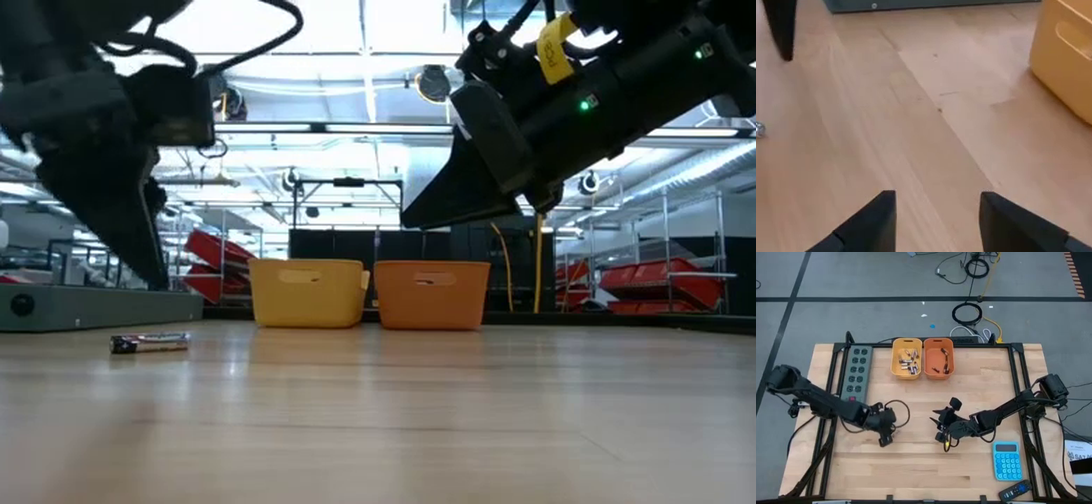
The camera sees the spot at <1057, 63> at a depth of 30 cm.
The camera sees the spot at <885, 77> at a depth of 30 cm.
The camera sees the spot at <996, 92> at a depth of 31 cm.
The camera sees the spot at <988, 92> at a depth of 31 cm.
